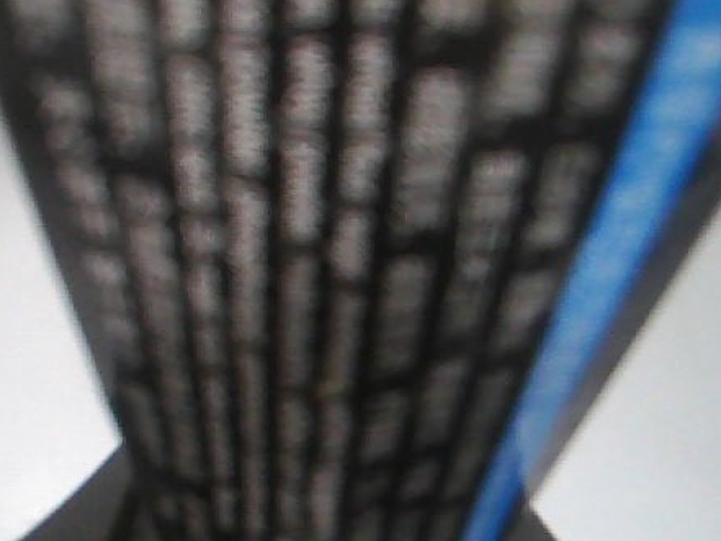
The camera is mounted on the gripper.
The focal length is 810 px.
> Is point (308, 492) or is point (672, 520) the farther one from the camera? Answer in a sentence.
Looking at point (308, 492) and point (672, 520), the one further back is point (672, 520).
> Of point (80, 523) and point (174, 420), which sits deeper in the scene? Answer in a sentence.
Of the two, point (80, 523) and point (174, 420), the farther is point (80, 523).
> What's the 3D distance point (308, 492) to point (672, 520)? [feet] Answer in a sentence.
From point (308, 492) to point (672, 520) it is 4.4 ft.
